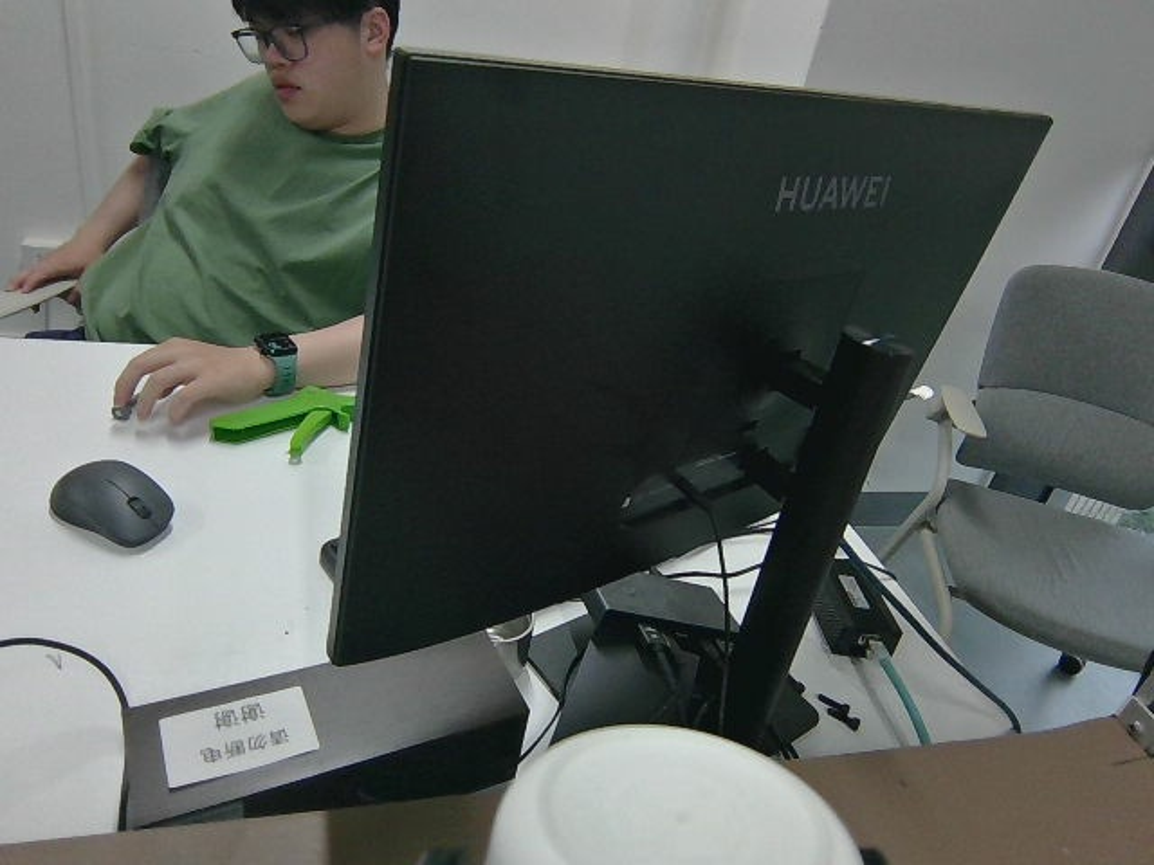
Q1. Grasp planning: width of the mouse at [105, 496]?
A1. Somewhere near 66 millimeters.

